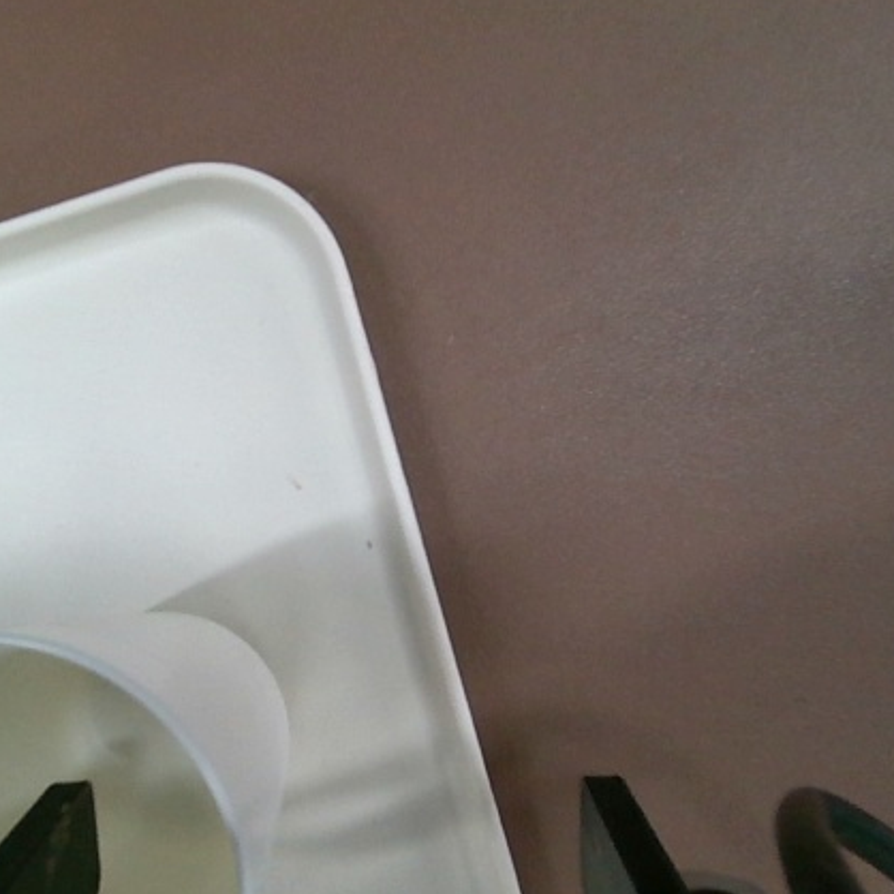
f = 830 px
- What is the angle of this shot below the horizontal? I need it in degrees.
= 87
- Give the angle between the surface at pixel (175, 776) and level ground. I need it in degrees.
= 7
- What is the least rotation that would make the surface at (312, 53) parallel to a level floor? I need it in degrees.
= 0
